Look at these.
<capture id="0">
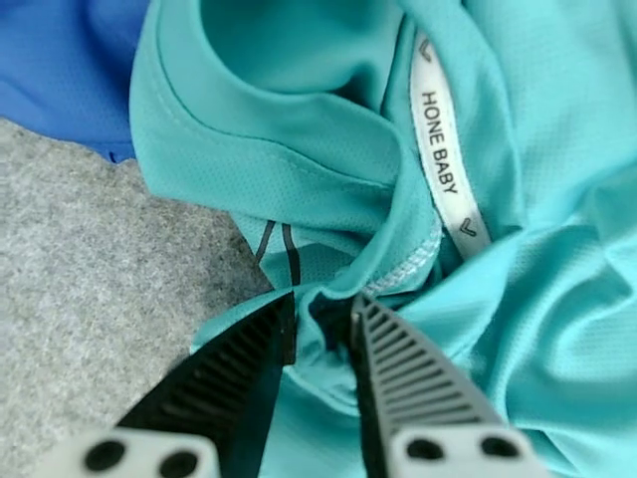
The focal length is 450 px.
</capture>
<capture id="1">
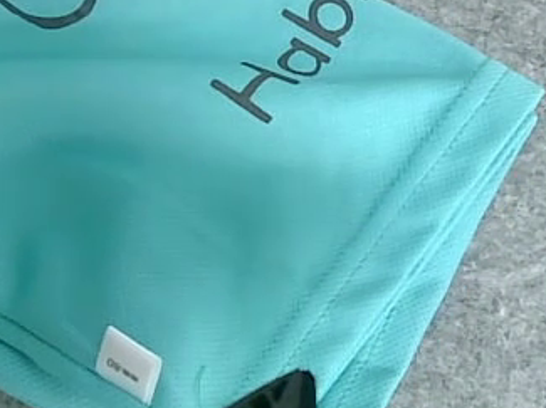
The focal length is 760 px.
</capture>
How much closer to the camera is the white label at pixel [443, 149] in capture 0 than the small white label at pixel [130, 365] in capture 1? 6.2 cm
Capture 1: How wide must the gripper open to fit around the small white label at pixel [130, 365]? 1.1 cm
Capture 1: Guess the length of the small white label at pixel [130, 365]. 1.6 cm
